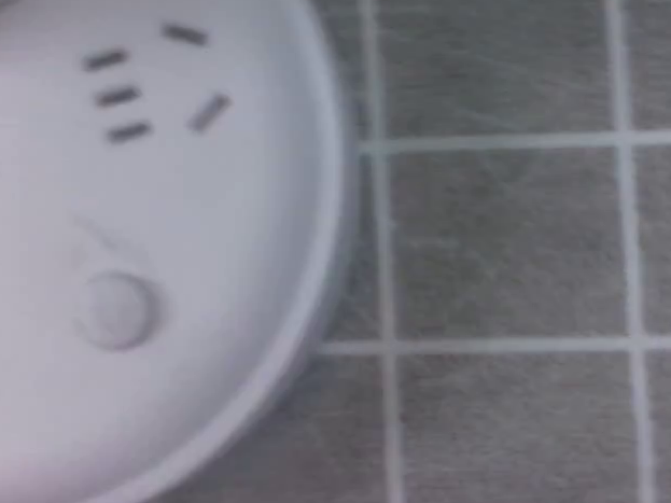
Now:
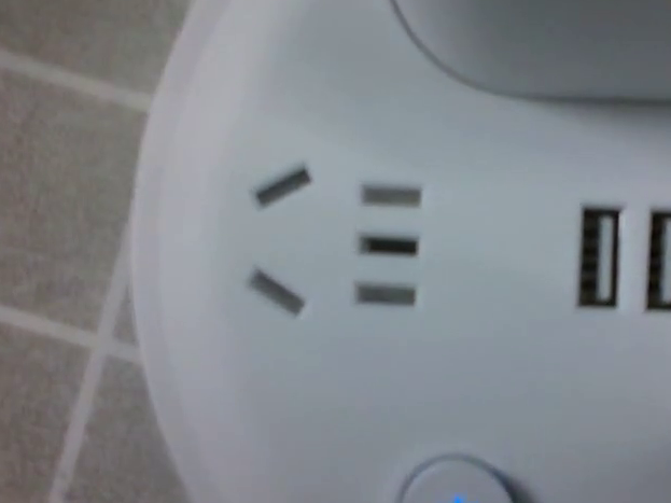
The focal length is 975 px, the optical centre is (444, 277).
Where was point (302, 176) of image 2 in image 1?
out of view
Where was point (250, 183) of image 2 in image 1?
out of view
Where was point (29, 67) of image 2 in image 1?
out of view
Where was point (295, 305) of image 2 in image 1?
out of view
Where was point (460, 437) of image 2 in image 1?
out of view
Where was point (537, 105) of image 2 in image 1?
out of view
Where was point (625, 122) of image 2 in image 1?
out of view
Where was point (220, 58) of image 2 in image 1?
out of view
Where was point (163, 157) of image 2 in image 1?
out of view
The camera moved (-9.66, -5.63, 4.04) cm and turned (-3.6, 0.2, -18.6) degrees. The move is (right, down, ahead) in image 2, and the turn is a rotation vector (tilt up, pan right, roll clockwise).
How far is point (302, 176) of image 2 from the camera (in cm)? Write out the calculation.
Match in image 1: out of view, so can't triangulate
Estimated depth ≈ 12.5 cm
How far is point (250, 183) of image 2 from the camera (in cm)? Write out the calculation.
Match in image 1: out of view, so can't triangulate
Estimated depth ≈ 12.5 cm
